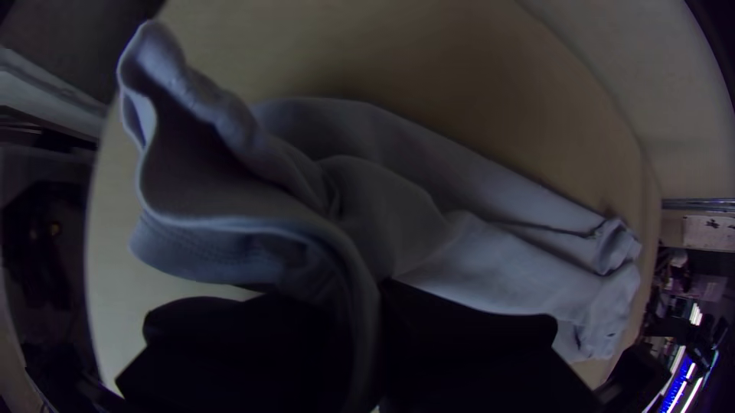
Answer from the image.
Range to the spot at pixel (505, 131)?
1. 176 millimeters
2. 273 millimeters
1.
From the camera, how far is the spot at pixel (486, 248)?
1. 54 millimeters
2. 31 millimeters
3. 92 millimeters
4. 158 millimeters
4.
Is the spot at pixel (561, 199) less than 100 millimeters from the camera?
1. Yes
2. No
2.
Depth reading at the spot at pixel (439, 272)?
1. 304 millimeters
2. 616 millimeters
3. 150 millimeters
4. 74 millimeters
3.
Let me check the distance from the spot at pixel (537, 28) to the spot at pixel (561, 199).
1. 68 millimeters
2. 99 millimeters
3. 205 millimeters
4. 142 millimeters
3.
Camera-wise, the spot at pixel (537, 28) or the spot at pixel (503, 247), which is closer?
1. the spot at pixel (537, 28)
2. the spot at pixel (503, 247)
2.
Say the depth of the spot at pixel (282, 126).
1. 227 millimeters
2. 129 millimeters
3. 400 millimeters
2.
